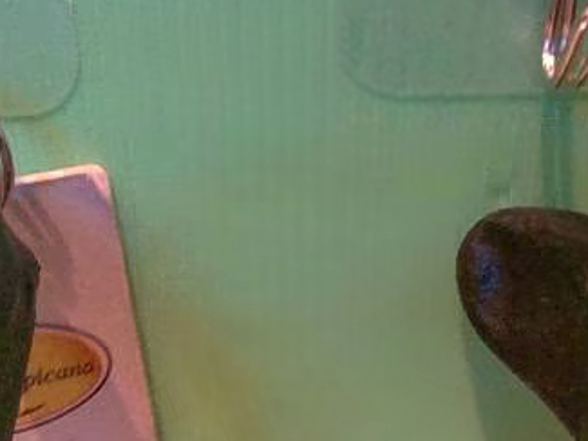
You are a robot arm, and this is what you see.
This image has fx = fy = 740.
**What is the true 3D distance from the tag near x=69, y=382 to the spot at x=40, y=134? Give it in cm. Write "skip" for anything that's not in the picture.**
around 4.0 cm

**Estimate the camera's range to the spot at x=185, y=338. Give it in cm.**
around 11.5 cm

